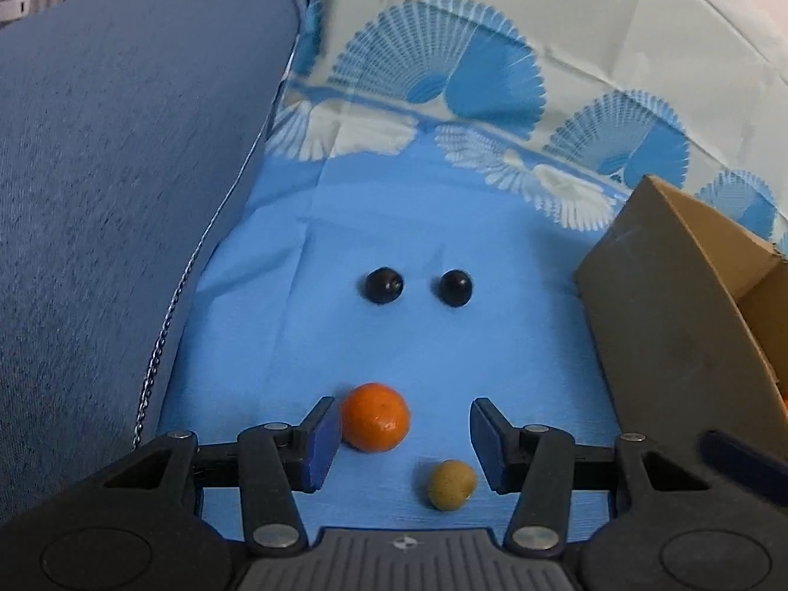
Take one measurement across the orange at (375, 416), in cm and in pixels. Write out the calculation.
Real size ≈ 3.8 cm
Endpoints: (375, 383), (375, 452)
Size in the image = 452 - 383 = 69 px
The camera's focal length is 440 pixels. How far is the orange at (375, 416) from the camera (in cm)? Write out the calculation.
Depth = focal length · real size / size in the image = 440 · 3.8 / 69 = 24.2 cm
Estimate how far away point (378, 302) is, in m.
0.315
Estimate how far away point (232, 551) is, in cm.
5.6
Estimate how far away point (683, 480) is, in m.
0.072
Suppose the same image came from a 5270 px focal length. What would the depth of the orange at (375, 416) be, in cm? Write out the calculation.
Depth = focal length · real size / size in the image = 5270 · 3.8 / 69 = 290.2 cm
